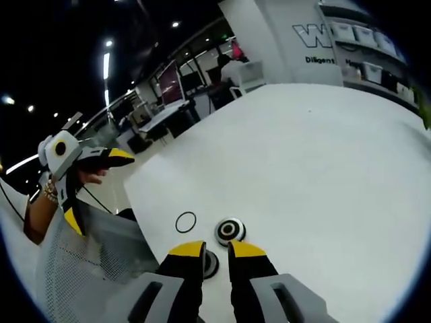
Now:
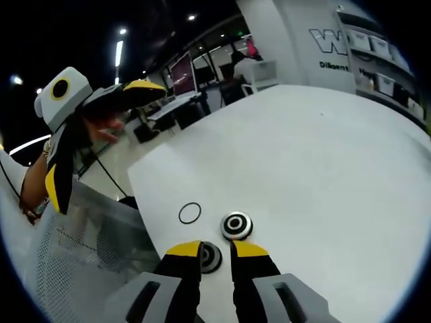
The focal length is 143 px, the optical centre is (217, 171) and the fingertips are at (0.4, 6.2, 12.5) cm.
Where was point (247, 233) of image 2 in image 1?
[240, 237]
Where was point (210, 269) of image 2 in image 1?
[208, 275]
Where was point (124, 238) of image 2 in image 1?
[126, 251]
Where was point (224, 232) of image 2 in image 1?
[219, 238]
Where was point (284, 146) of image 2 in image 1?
[273, 147]
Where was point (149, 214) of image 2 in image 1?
[148, 225]
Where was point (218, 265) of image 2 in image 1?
[215, 271]
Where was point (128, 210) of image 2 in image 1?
[127, 224]
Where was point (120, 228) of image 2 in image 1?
[121, 241]
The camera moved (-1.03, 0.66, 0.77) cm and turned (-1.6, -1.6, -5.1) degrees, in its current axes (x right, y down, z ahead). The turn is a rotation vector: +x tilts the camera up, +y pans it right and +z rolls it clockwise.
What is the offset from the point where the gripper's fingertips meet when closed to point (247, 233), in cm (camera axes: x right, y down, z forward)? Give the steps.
Match in image 1: (240, 237)
Lens distortion: small
Without the rotation = (240, 237) rotated by (1.6, 1.6, 5.1) degrees = (238, 234)
Parallax in x = 238 - 247 = -9 px, too small to triangulate
Estimated depth ≈ 16.5 cm
Right of the camera ≈ 3.8 cm
Down from the camera ≈ 7.8 cm
From the fingertips = (right, down, depth) - fingertips = (3.8, 7.8, 16.5) - (0.4, 6.2, 12.5) = (3.4, 1.6, 4.0) cm
Between the fingers? no
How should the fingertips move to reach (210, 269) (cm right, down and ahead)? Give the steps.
Match in image 1: (208, 275)
Lens distortion: too large to triangulate
Estimated depth ≈ 14.0 cm
Right of the camera ≈ -0.8 cm
Down from the camera ≈ 11.7 cm
From the fingertips = (right, down, depth) - fingertips = (-0.8, 11.7, 14.0) - (0.4, 6.2, 12.5) = (-1.2, 5.5, 1.5) cm
Between the fingers? no
